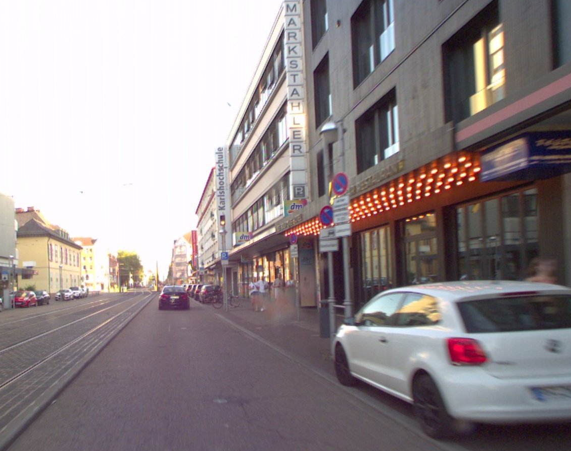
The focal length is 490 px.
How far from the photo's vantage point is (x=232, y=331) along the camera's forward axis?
15.8 m

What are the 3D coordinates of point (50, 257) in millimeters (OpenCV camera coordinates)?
(-32635, 4057, 62173)

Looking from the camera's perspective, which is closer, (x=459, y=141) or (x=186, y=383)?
(x=186, y=383)

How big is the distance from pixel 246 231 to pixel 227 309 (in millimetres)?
14805

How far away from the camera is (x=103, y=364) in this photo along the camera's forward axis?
854cm

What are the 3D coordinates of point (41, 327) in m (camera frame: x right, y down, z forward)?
(-8.89, 3.62, 16.07)

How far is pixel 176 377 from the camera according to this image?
24.8ft

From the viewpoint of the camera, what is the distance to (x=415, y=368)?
17.5ft

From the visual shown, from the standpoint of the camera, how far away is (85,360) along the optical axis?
28.0ft

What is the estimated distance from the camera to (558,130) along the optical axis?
326 inches

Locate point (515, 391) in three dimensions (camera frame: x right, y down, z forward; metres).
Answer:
(1.85, 1.41, 4.64)

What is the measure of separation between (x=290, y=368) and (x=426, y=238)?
6619 millimetres

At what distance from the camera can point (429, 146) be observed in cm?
993

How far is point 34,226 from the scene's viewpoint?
6245 centimetres

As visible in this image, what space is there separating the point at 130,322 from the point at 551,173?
1447 centimetres

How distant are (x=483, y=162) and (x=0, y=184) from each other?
4706cm

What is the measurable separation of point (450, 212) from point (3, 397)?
10739 millimetres

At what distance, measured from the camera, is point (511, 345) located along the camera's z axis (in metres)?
4.78

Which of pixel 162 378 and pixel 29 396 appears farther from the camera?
pixel 162 378

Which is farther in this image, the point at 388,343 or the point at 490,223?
the point at 490,223

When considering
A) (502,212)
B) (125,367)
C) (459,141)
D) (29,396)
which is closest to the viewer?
(29,396)

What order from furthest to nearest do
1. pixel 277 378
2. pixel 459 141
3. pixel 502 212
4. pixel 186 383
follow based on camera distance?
pixel 502 212
pixel 459 141
pixel 277 378
pixel 186 383

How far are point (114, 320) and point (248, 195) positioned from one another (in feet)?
70.6
